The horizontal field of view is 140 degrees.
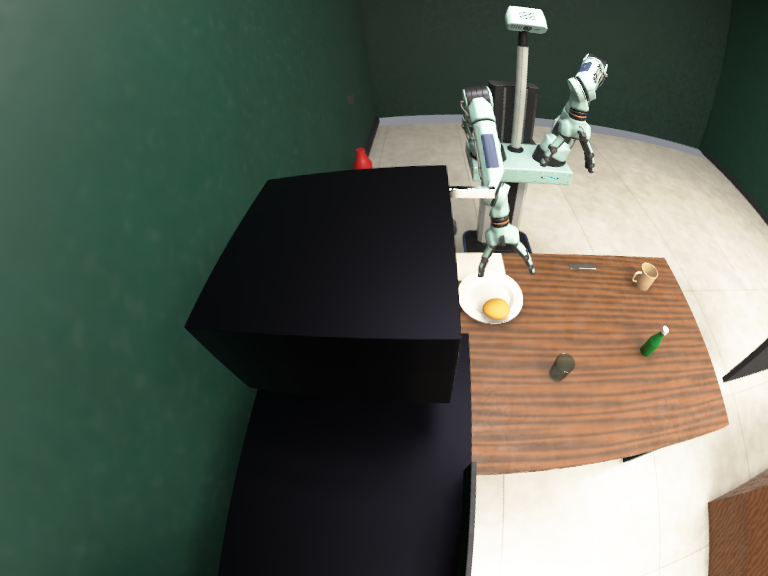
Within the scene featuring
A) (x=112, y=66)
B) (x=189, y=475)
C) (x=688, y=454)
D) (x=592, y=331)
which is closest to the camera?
(x=112, y=66)

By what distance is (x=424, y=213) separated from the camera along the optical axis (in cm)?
65.4

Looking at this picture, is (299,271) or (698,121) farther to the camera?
(698,121)

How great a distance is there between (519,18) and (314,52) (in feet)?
5.425

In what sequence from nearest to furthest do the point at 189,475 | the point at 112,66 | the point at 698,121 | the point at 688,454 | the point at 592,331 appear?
1. the point at 112,66
2. the point at 189,475
3. the point at 592,331
4. the point at 688,454
5. the point at 698,121

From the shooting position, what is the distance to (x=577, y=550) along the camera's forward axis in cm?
100.3

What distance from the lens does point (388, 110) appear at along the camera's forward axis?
445.9 cm

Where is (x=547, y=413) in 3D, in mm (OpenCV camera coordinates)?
(522, 401, 859)

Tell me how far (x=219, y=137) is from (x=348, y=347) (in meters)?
1.076

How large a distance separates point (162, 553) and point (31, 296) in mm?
886

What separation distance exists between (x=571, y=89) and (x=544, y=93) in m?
4.389

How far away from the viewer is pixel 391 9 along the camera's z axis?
3167 mm

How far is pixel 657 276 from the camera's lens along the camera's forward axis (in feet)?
3.643

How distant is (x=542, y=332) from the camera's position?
104.7cm

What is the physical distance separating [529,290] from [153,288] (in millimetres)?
1345

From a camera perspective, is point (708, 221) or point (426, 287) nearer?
point (426, 287)

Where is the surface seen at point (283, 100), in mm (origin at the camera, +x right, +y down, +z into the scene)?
(-585, -1092, 1549)

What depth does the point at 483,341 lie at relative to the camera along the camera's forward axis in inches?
41.86

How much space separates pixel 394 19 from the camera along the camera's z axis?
10.783ft

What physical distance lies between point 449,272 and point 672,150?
20.290ft

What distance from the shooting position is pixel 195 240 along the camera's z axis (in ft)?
3.213

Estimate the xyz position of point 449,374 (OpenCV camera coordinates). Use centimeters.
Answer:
(12.0, 15.9, 55.5)

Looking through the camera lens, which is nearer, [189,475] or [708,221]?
[189,475]
